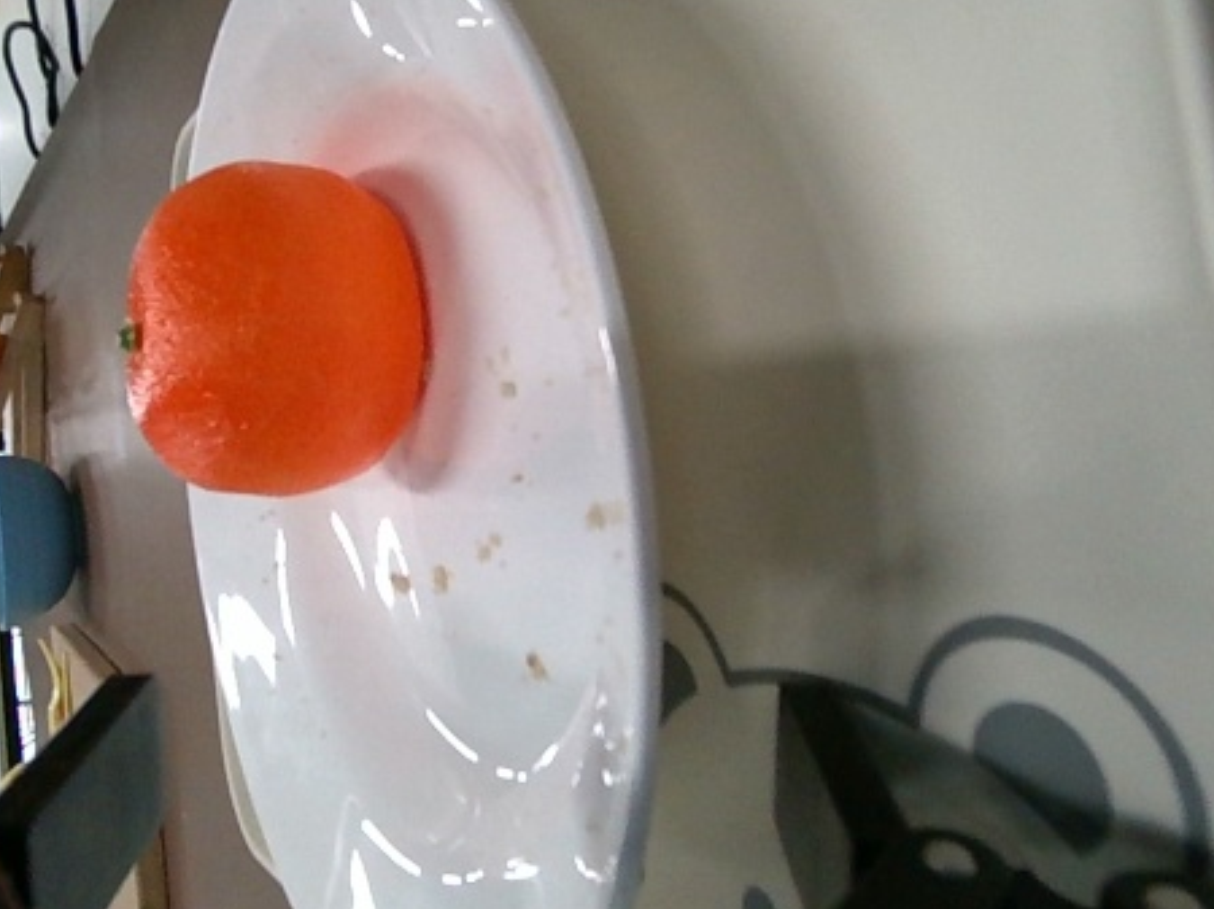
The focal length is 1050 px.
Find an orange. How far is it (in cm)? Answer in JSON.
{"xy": [276, 341], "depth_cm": 19.6}
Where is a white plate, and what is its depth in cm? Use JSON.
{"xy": [438, 632], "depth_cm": 22.4}
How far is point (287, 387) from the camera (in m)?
0.197
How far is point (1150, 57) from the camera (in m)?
0.099
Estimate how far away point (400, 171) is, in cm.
21.4
